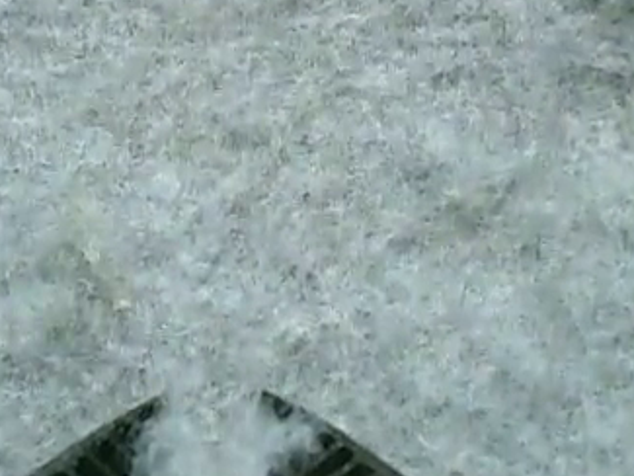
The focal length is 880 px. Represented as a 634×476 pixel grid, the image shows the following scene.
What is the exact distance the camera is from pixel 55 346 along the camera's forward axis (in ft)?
0.525

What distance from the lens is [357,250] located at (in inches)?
6.76

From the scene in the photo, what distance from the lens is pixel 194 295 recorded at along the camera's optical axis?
166 mm

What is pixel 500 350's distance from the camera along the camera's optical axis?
0.547 ft

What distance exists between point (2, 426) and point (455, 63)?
115 mm

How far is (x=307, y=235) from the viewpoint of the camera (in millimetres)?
172

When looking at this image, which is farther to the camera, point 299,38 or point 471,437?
point 299,38

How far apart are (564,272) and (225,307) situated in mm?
65

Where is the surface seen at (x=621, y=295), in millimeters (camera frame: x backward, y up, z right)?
(-173, -11, 57)

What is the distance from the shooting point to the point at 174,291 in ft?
0.544

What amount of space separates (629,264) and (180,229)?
0.282 feet

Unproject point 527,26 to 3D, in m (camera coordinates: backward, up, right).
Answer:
(-0.193, 0.044, 0.044)

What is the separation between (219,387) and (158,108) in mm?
59

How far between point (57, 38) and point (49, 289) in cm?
5.6

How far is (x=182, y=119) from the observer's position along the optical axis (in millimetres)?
179

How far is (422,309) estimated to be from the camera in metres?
0.168

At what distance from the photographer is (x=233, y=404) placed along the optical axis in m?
0.159

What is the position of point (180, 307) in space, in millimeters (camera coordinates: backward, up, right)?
(-165, -13, -26)

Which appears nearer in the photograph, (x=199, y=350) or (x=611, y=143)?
(x=199, y=350)

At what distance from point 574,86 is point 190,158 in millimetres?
80

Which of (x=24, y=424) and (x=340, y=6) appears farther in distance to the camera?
(x=340, y=6)
